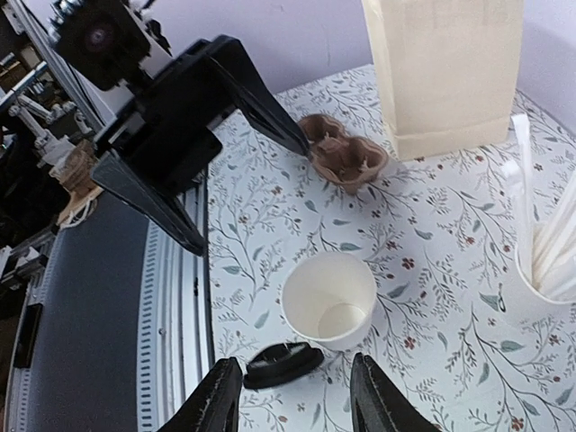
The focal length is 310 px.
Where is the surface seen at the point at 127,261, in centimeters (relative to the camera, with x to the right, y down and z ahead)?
(-31.3, 9.2, 53.2)

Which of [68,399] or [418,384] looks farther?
[68,399]

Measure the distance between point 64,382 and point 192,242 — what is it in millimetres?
528

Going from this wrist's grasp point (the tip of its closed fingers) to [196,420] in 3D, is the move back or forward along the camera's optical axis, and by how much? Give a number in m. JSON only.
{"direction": "back", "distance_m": 0.034}

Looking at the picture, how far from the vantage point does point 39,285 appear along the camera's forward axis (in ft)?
1.926

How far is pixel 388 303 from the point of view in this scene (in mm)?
347

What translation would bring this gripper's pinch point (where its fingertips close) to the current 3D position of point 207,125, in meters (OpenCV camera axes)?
(-0.056, -0.112, 0.103)

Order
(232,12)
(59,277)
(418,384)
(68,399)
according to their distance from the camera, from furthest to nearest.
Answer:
1. (232,12)
2. (59,277)
3. (68,399)
4. (418,384)

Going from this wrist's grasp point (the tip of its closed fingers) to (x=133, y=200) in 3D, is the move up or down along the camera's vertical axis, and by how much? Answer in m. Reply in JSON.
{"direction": "up", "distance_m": 0.059}

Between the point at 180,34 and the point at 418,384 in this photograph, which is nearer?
the point at 418,384

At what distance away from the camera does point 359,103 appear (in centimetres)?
62.6

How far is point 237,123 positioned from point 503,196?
0.594 m

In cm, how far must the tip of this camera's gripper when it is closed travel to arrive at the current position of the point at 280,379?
21.3

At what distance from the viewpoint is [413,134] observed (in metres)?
0.438

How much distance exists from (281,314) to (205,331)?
0.113m

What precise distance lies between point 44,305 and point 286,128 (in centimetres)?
73.1

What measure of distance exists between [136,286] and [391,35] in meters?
0.551

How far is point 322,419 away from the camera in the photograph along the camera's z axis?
0.283 meters

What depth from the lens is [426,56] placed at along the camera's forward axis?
33.8 centimetres

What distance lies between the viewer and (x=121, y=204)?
2.175 feet

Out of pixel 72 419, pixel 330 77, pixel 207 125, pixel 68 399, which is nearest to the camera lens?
pixel 207 125

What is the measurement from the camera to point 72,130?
3.657 feet

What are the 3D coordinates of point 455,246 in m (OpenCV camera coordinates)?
(0.219, 0.043, 0.362)

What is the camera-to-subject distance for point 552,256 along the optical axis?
214 mm

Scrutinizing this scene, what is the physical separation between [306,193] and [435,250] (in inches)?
8.85

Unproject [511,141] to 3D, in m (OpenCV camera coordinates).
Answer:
(0.393, -0.127, 0.434)

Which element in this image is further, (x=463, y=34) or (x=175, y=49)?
(x=175, y=49)
